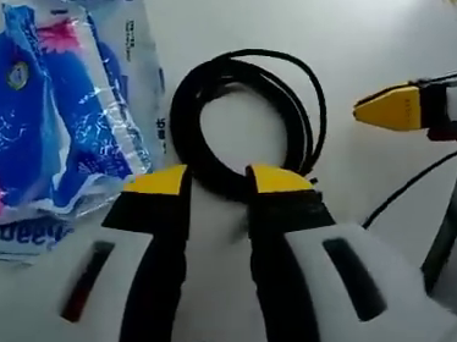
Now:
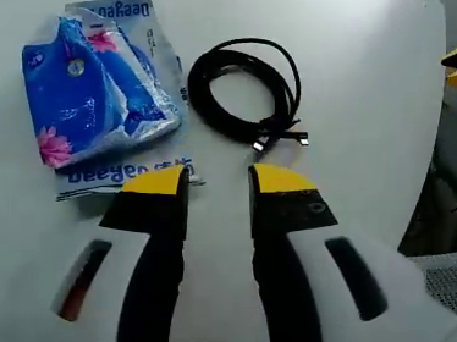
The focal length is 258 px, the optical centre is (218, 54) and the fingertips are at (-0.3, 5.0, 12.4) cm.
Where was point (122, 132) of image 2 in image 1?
[63, 184]
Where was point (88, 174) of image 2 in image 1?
[23, 231]
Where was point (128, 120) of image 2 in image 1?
[76, 165]
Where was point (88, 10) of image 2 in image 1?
out of view
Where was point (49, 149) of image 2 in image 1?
out of view
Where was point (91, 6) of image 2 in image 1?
out of view
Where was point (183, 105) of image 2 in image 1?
[158, 146]
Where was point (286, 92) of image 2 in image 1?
[305, 132]
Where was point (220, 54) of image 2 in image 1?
[225, 64]
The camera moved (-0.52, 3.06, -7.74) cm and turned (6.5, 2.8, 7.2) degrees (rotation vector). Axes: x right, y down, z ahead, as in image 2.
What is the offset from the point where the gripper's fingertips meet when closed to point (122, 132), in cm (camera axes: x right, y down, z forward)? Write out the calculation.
Match in image 1: (63, 184)
Lens distortion: too large to triangulate
Estimated depth ≈ 14.5 cm
Right of the camera ≈ -5.9 cm
Down from the camera ≈ 4.8 cm
Offset = (right, down, depth) - fingertips = (-5.9, 4.8, 14.5) - (-0.3, 5.0, 12.4) = (-5.6, -0.2, 2.1) cm
Between the fingers? no
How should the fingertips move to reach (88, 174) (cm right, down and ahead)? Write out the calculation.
Match in image 1: (23, 231)
Lens distortion: too large to triangulate
Estimated depth ≈ 14.0 cm
Right of the camera ≈ -8.5 cm
Down from the camera ≈ 7.9 cm
Offset = (right, down, depth) - fingertips = (-8.5, 7.9, 14.0) - (-0.3, 5.0, 12.4) = (-8.2, 2.9, 1.6) cm
Between the fingers? no
